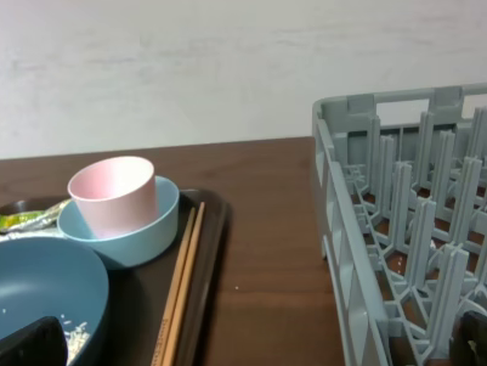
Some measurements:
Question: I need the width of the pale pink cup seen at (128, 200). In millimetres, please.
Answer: About 66 millimetres, judging by the image.

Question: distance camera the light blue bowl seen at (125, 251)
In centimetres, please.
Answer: It's about 36.1 centimetres away.

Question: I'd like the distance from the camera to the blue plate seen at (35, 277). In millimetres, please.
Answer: Its depth is about 352 millimetres.

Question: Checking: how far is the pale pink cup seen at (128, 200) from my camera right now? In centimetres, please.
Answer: 33.6 centimetres.

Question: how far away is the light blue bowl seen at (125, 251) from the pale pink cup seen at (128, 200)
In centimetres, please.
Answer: approx 5.4 centimetres

